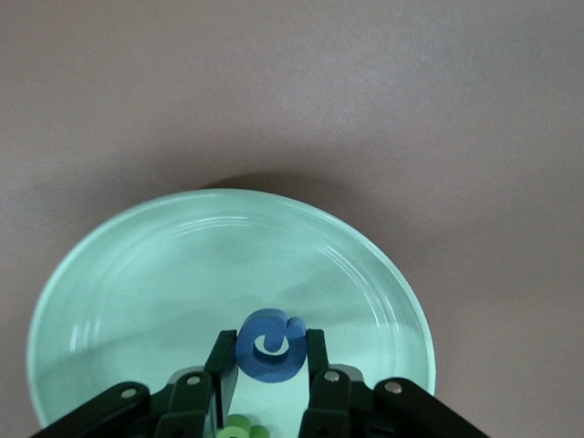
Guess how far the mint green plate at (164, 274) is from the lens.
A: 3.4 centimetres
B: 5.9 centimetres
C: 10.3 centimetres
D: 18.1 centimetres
D
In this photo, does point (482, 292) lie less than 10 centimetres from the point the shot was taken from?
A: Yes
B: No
B
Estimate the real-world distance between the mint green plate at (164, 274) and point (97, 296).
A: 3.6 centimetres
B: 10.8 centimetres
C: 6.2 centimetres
A
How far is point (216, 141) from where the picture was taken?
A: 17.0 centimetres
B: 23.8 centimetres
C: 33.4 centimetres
A
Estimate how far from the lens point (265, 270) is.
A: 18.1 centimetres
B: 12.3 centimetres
A
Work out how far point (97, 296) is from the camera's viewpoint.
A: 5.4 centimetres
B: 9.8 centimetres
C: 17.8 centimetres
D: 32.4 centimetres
C
